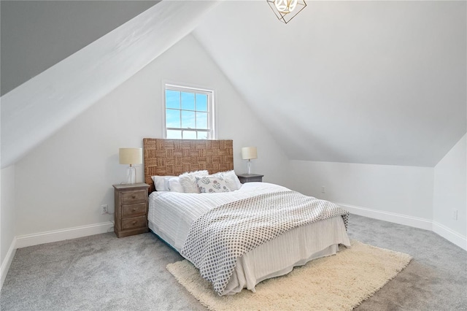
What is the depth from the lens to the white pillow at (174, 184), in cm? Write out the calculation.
Opposite edges: (175, 176), (175, 192)
Real size across the line of sight ≈ 21.9 cm
Size in pixels = 192 - 176 = 16 px
Focal length ≈ 250 px
Distance from the camera = focal length * real size / size in pixels = 250 * 21.9 / 16 = 342.2 cm
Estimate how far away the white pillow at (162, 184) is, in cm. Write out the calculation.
Opposite edges: (151, 176), (176, 176)
Real size across the line of sight ≈ 37.0 cm
Size in pixels = 176 - 151 = 25 px
Distance from the camera = focal length * real size / size in pixels = 250 * 37.0 / 25 = 370.0 cm
